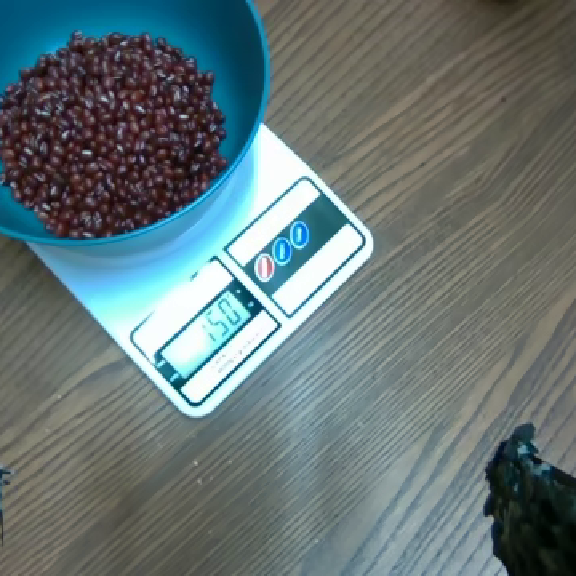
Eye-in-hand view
**Question:** Does the white scale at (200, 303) sit on the left-hand side of the gripper in this picture? Reply YES or NO.
**Answer:** YES.

**Question:** If the end effector travels 300 millimetres straight along where it's pointed, does it stop short of the white scale? Reply YES or NO.
**Answer:** NO.

